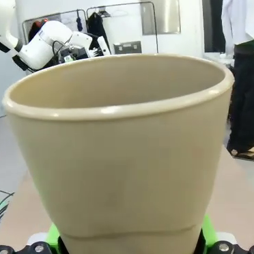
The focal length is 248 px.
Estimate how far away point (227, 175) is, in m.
0.570
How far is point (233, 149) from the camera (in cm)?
217.4
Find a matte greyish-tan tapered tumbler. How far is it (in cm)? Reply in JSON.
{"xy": [123, 164], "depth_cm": 6.2}
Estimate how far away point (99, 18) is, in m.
3.202
